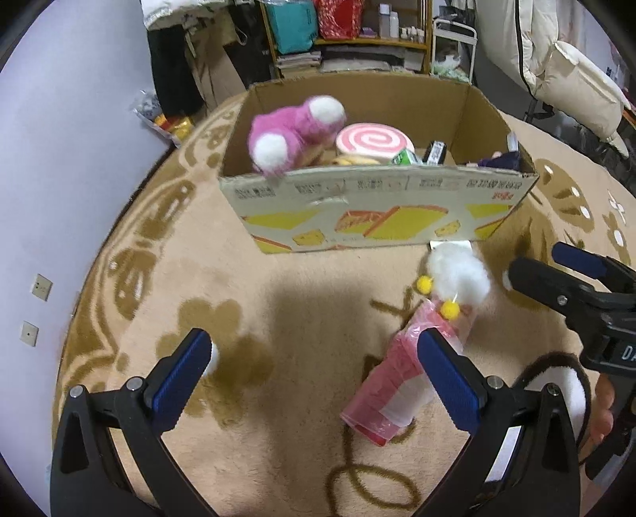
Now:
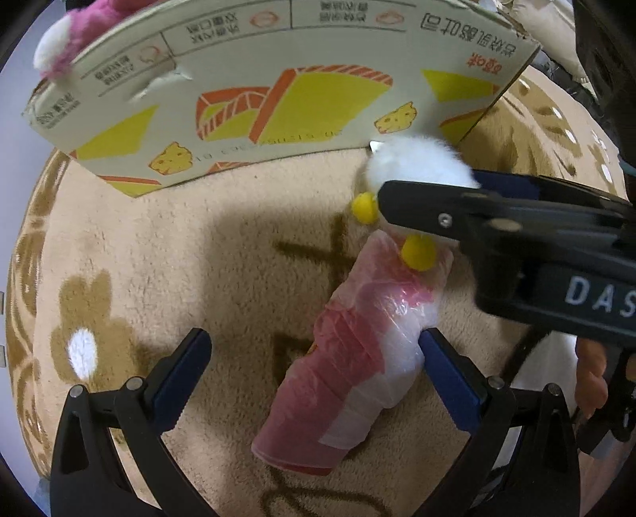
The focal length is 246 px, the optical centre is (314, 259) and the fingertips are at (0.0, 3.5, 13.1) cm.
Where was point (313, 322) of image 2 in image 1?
[387, 347]
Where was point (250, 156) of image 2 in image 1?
[358, 244]
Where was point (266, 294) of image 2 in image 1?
[362, 330]
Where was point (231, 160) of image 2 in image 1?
[346, 244]
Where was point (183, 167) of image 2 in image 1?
[314, 243]
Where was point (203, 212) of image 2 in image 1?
[321, 274]
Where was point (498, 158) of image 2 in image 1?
[514, 246]
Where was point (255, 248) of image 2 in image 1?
[358, 302]
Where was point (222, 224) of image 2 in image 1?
[335, 284]
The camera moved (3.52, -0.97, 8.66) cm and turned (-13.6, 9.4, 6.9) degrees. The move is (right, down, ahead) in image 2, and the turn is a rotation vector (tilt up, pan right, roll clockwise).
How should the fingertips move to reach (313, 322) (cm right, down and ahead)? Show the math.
In image 1: (387, 347)
Lens distortion: too large to triangulate
Estimated depth: about 11.9 cm
Right of the camera = (x - centre x) * depth / focal length = (313 - 314) * 11.9 / 246 = 0.0 cm
Down from the camera = (y - centre y) * depth / focal length = (322 - 259) * 11.9 / 246 = 3.0 cm
From the fingertips = (right, down, depth) - fingertips = (0.0, 3.0, 11.9) - (0.0, 3.5, 13.1) = (0.0, -0.5, -1.2) cm
Between the fingers? yes
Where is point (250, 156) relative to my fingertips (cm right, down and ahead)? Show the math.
In image 1: (358, 244)
Lens distortion: too large to triangulate
Estimated depth: about 13.0 cm
Right of the camera: about -3.7 cm
Down from the camera: about -6.0 cm
From the fingertips = (right, down, depth) - fingertips = (-3.7, -6.0, 13.0) - (0.0, 3.5, 13.1) = (-3.7, -9.5, -0.1) cm
Between the fingers? no
